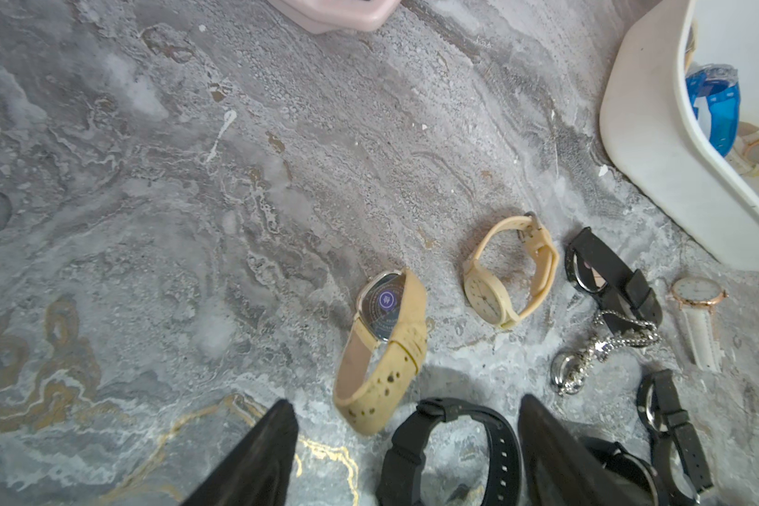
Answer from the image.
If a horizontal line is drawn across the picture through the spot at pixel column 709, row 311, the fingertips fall below it.
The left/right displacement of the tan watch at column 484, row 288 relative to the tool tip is 4.3 cm right.
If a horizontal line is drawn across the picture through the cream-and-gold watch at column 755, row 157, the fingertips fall below it.
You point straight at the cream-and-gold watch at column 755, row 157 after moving 33.7 cm right and 1.5 cm up.
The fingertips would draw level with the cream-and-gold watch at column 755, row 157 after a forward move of 23.7 cm.
